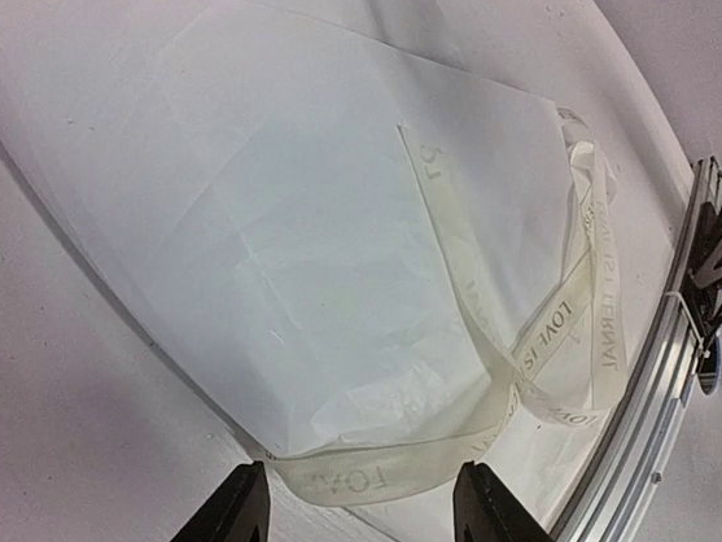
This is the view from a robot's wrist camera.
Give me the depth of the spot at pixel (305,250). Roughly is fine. 15 centimetres
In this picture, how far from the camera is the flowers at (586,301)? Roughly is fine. No flowers in view
